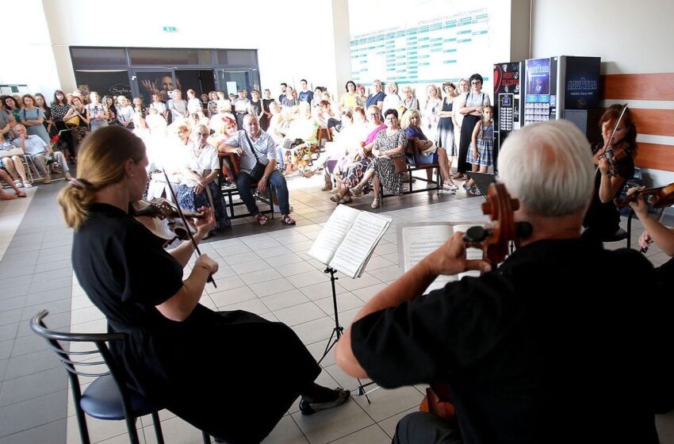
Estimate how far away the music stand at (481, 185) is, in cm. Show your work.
Edge pixels: (468, 175), (496, 175)
Actual span ≈ 15.9 cm
Span in pixels = 496 − 468 = 28 px
Focal length ≈ 470 px
Depth = focal length × actual span ÷ span in pixels = 470 × 15.9 ÷ 28 = 266.9 cm
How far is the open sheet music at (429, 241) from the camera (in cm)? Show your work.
Edge pixels: (399, 256), (482, 256)
Actual span ≈ 31.1 cm
Span in pixels = 482 − 399 = 83 px
Depth = focal length × actual span ÷ span in pixels = 470 × 31.1 ÷ 83 = 176.1 cm
